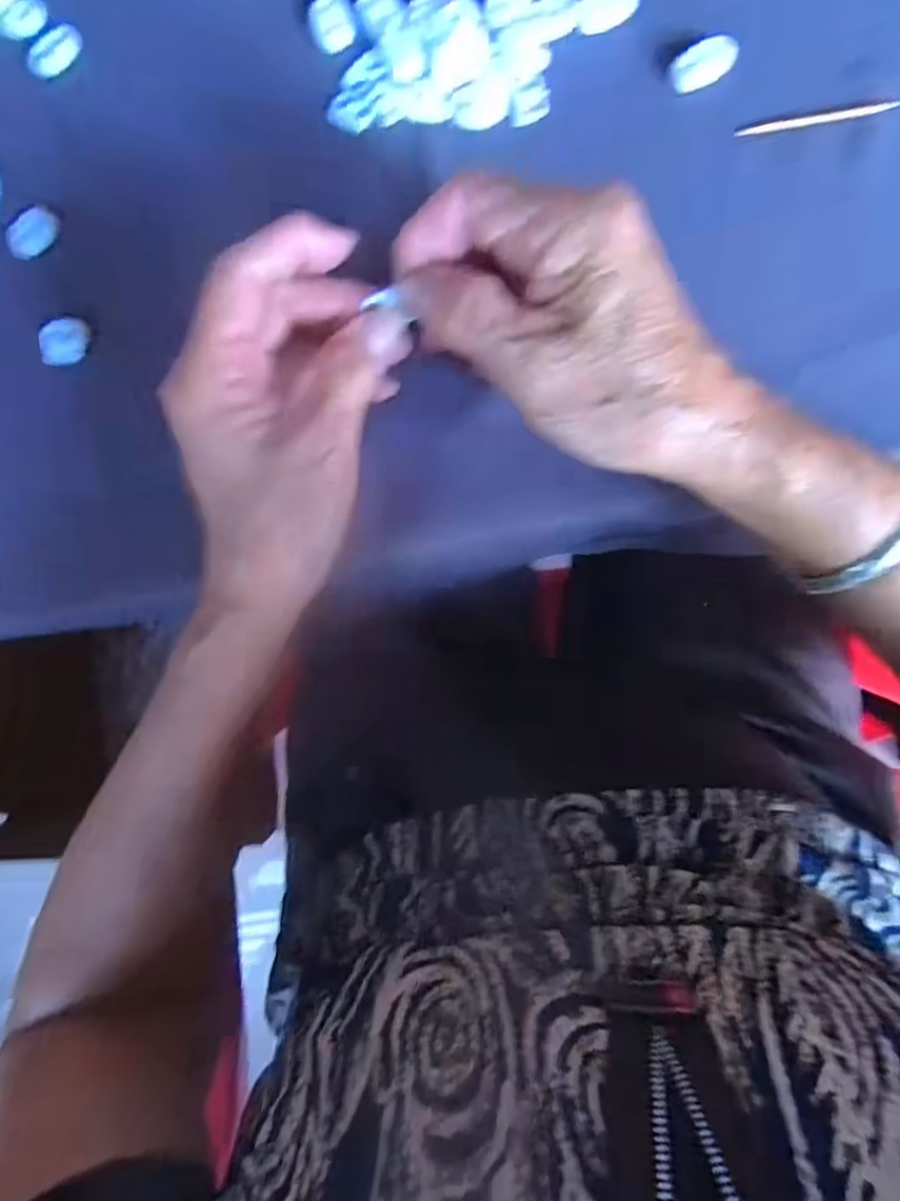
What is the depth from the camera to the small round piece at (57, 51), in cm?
30.7
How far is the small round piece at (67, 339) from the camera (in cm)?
31.1
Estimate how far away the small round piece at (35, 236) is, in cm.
31.0
